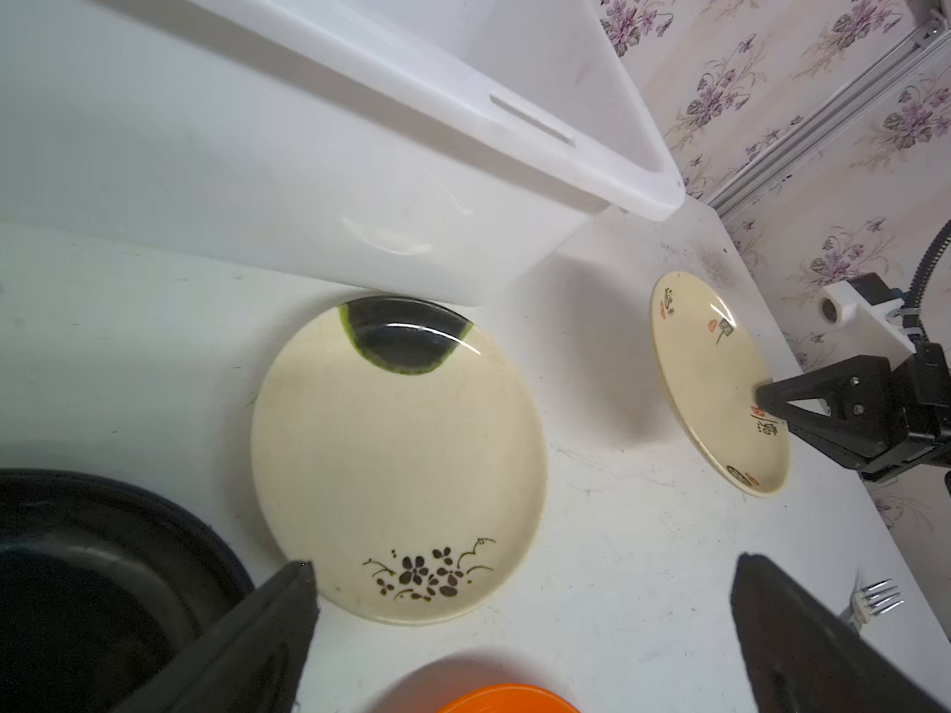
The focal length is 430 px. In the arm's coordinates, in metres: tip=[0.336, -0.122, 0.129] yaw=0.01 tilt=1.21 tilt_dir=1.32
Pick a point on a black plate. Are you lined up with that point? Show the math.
Black plate: at (74, 576)
Where the gripper would land if lowered straight down: (354, 638)
Error right in the image ~ -0.091 m
Error up in the image ~ 0.010 m
Image right, in the arm's axes = (cos(yaw), sin(yaw)) = (cos(0.01), sin(0.01)) = (1.000, 0.010)
Image up, in the arm's axes = (-sin(yaw), cos(yaw)) = (-0.010, 1.000)
Move = error right * image right + error up * image up = -0.091 * (1.000, 0.010) + 0.010 * (-0.010, 1.000) = (-0.091, 0.009) m
Goal = tip + move = (0.336, -0.122) + (-0.091, 0.009) = (0.245, -0.113) m
Length of the move = sqrt((-0.091)**2 + 0.009**2) = 0.091 m
Lined up (within 0.02 m)? 0.091 >= 0.02, so no
